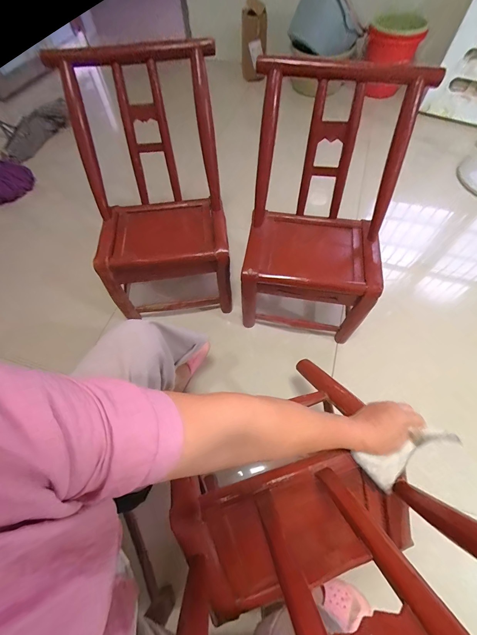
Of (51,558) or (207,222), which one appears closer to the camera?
(51,558)

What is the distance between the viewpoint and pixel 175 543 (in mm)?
687

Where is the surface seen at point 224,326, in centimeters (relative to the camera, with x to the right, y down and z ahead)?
(-5.0, 3.2, 102.6)

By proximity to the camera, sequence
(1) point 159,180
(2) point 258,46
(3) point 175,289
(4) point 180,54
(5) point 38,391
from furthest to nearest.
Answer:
(2) point 258,46, (3) point 175,289, (1) point 159,180, (4) point 180,54, (5) point 38,391

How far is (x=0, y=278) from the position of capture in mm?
1264

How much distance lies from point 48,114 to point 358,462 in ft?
5.95

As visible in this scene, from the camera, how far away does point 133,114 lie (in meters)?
0.70

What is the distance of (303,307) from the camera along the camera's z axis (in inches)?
39.57

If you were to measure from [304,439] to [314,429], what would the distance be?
0.02 metres

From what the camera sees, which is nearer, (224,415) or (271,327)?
(224,415)

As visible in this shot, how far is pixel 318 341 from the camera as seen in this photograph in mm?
965

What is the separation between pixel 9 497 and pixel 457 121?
233.7 centimetres

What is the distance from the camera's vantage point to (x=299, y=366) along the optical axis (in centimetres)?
72.6

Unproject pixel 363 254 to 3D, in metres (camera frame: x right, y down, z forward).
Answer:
(0.348, -0.175, 0.785)

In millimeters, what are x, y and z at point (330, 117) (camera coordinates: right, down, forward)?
(217, -475, 667)

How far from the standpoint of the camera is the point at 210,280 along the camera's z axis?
116.8 cm

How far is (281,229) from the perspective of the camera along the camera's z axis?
2.784ft

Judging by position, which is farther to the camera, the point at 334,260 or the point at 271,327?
the point at 271,327

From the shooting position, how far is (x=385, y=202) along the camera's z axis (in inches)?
27.77

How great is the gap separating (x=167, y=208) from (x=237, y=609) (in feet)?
3.10

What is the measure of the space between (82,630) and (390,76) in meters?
0.93

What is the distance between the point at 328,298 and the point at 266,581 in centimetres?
61.6

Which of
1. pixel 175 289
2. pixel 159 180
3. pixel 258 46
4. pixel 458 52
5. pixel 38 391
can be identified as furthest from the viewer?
pixel 258 46
